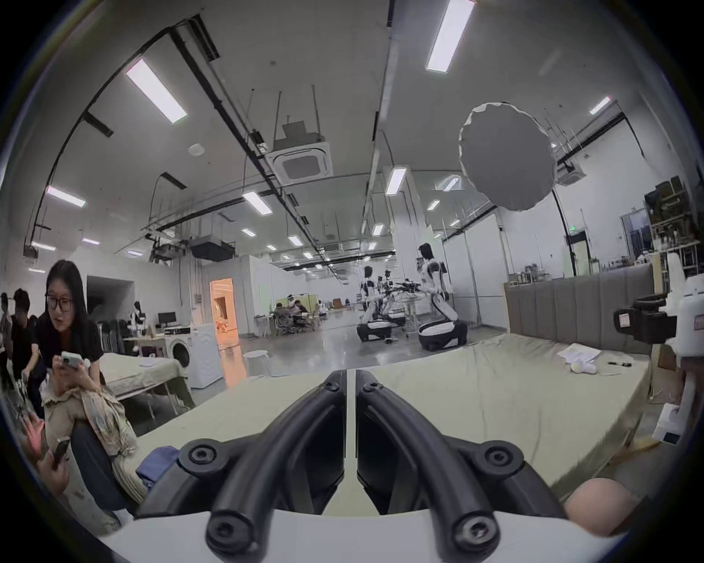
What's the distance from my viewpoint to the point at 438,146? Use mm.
That's 5585 millimeters.

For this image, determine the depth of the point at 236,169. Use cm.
Looks like 517 centimeters.

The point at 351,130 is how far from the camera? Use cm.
473 centimeters.

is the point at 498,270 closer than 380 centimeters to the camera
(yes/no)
Yes

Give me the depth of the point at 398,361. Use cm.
Approximately 268 centimeters.

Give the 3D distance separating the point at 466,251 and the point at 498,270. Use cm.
It's about 101 centimeters.

